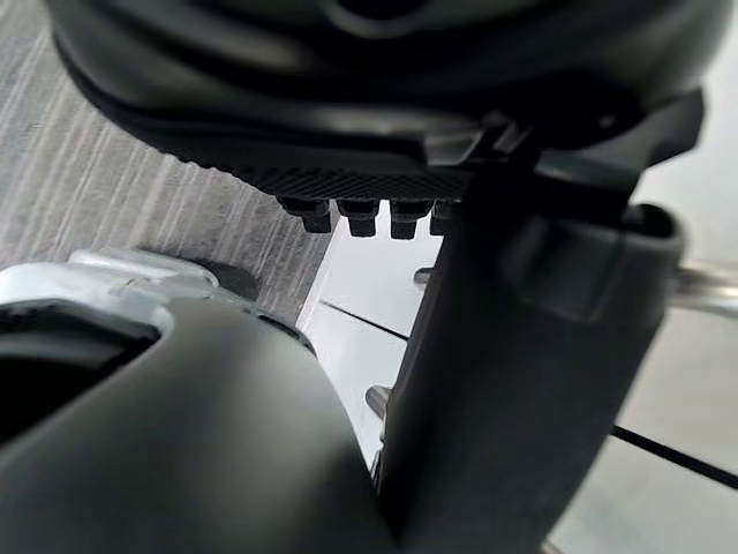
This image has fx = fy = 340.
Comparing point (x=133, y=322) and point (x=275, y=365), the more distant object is point (x=133, y=322).
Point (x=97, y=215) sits 50.9cm from the camera.
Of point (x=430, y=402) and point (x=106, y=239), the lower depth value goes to point (x=430, y=402).
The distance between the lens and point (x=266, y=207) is 59.1cm.
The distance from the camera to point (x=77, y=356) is 10.5cm.
